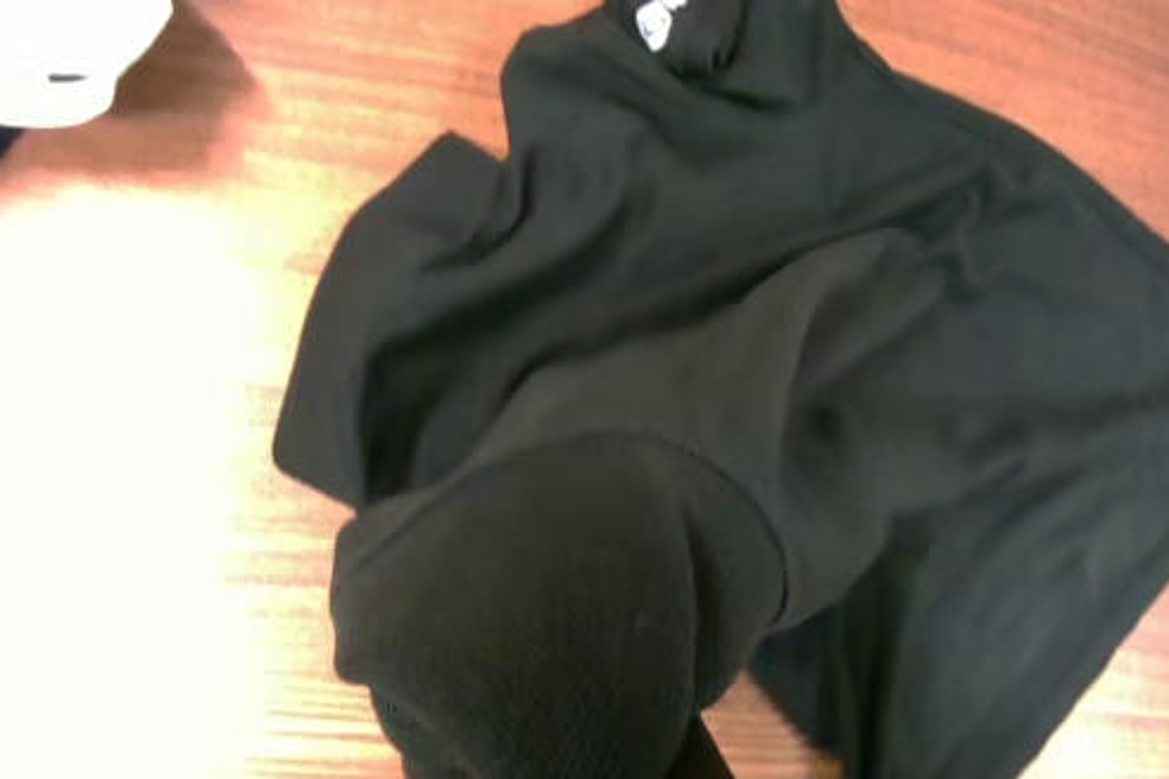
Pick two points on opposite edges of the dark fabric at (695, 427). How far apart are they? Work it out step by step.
Actual size ≈ 42.5 cm
Endpoints: (399, 181), (1055, 726)
Apparent size = sqrt((1055 - 399)^2 + (726 - 181)^2) = 853 px
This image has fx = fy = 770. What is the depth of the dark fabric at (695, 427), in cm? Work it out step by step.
Depth = focal length * actual size / apparent size = 770 * 42.5 / 853 = 38.4 cm
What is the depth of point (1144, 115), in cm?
48.2
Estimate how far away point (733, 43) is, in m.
0.386
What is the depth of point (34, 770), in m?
0.282
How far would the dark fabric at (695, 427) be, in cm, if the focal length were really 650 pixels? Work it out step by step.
Depth = focal length * actual size / apparent size = 650 * 42.5 / 853 = 32.4 cm
